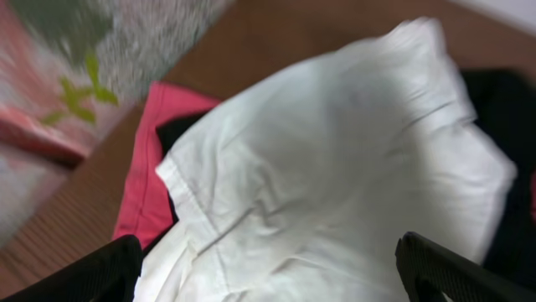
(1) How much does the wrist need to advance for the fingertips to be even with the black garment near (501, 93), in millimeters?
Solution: 192 mm
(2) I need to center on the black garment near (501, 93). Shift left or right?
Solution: Right
